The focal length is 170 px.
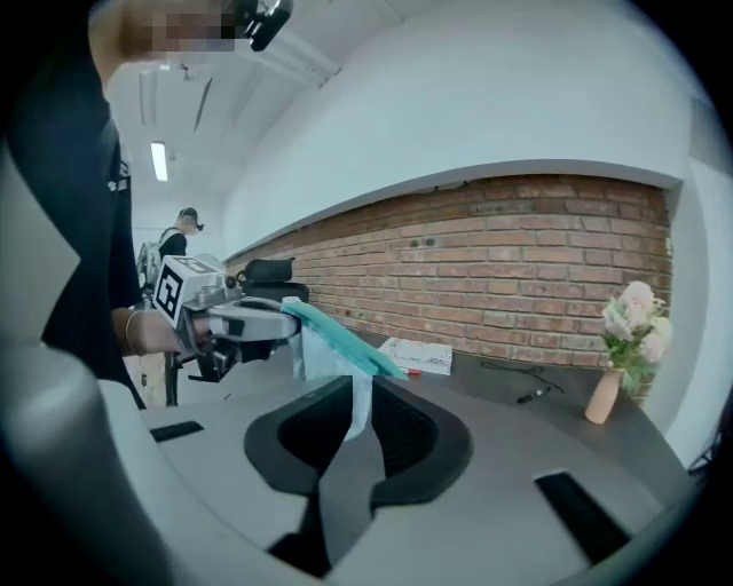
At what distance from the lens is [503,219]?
50.4cm

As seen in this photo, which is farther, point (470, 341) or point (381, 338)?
point (381, 338)

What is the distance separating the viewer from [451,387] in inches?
15.91

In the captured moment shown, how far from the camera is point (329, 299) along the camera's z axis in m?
1.082

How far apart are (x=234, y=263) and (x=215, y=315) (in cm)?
350.5

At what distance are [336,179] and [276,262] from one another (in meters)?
0.578

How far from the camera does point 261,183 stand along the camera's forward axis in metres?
1.539

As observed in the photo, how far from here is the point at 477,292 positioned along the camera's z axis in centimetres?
58.1

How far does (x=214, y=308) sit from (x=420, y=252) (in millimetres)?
710

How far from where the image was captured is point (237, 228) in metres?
2.083

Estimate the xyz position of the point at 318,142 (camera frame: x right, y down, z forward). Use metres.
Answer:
(-0.318, -0.988, 0.920)

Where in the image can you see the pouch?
(332, 343)

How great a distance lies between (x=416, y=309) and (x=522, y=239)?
0.496m

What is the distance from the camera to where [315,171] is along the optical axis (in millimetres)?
936

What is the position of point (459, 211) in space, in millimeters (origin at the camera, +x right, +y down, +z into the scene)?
(368, -315, 600)

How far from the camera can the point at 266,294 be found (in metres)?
0.972

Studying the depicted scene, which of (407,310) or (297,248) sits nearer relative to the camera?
(407,310)

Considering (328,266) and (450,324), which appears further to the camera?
(328,266)
